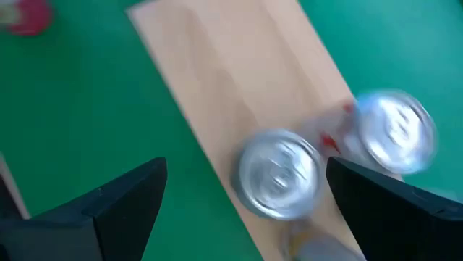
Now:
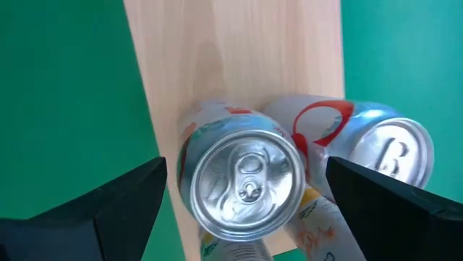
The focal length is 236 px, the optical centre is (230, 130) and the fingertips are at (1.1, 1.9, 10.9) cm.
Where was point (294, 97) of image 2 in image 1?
[314, 113]
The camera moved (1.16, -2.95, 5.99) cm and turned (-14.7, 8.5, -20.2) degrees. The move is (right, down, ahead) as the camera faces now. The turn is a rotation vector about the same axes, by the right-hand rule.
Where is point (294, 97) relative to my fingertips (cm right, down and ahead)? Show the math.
Same point in image 1: (314, 113)
Lens distortion: small
With the camera's turn undone = (314, 113) rotated by (14.7, -8.5, 20.2) degrees = (290, 78)
Parallax in y = 78 − 97 = -19 px
Pixels from centre = 78 − 130 = -52 px
Depth = (focal length × move down − pixels from centre × move ahead) ÷ parallax = (236 × (-2.95) − (-52) × 5.99) ÷ (-19) = (-696.2 − (-311.48)) ÷ (-19) = -384.72 ÷ (-19) = 20.2 cm
Right of the camera = (x − centre x) × depth ÷ focal length = (294 − 230) × 20.2 ÷ 236 = 5.5 cm
Down from the camera = (y − centre y) × depth ÷ focal length = (97 − 130) × 20.2 ÷ 236 = -2.8 cm
Offset = (right, down, depth) − fingertips = (5.5, -2.8, 20.2) − (1.1, 1.9, 10.9) = (4.4, -4.7, 9.3) cm
Between the fingers? no
